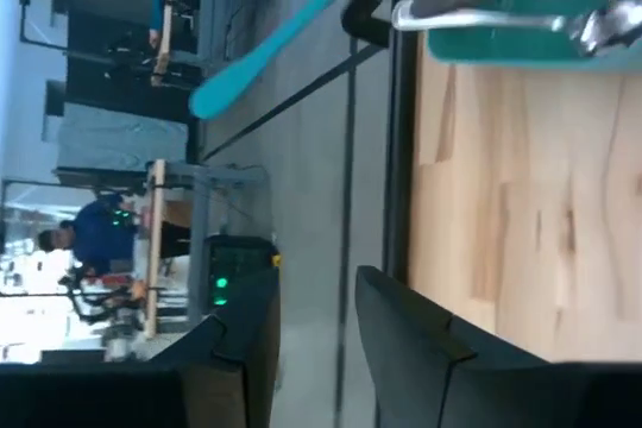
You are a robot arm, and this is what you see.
how much to nudge the hand left or right for the teal cutlery tray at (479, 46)
(in cm) Leave out the unit. Use signs: + is right. -> +12.9
How far are the pincers' tips from the metal spoon at (614, 25) in cm? Leave out the unit. -> 22.8
In the direction the gripper is pointing, how far off is the teal cutlery tray in cm? Leave out the unit. -> 20.8
